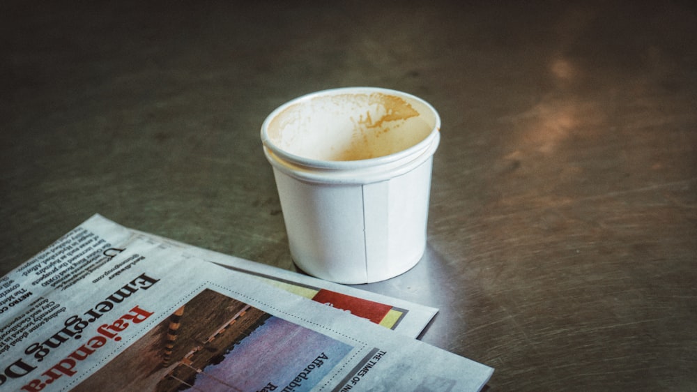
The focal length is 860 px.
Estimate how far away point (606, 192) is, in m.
0.430
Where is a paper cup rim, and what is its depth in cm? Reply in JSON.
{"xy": [356, 162], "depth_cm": 34.0}
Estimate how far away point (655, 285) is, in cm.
36.4
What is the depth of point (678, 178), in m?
0.434
